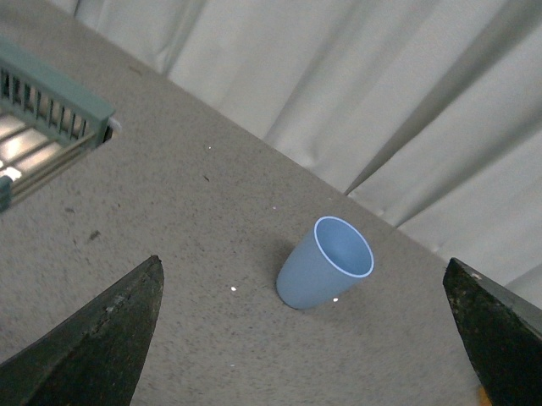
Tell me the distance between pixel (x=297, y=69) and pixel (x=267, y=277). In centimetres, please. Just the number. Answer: 33.6
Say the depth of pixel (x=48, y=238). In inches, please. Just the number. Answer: 12.4
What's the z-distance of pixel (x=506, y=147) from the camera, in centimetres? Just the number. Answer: 54.5
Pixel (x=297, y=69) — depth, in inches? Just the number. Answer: 21.4
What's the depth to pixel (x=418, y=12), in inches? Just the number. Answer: 18.5
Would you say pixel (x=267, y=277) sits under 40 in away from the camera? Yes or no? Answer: Yes.
